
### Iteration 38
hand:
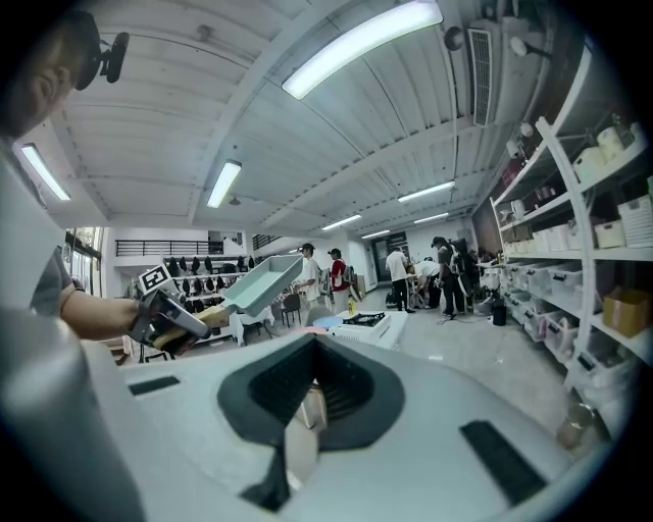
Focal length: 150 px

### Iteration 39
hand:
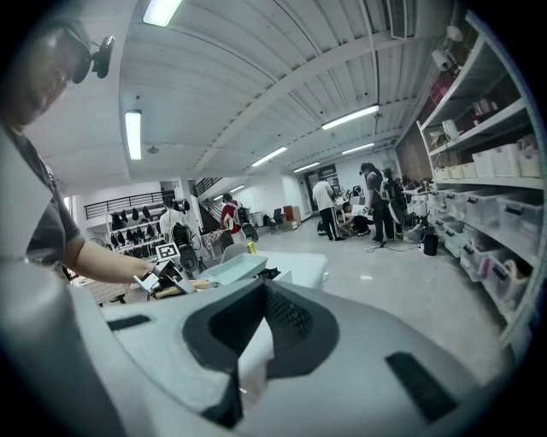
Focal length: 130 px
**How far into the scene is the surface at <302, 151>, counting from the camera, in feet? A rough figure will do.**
14 ft

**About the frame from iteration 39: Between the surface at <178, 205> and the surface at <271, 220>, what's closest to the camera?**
the surface at <178, 205>

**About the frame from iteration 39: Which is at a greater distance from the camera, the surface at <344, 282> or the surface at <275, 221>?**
the surface at <275, 221>

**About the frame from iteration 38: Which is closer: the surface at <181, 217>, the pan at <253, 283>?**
the pan at <253, 283>

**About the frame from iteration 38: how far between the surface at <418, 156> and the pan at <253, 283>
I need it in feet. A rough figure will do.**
10 ft

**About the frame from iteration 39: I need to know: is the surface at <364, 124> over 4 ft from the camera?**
yes

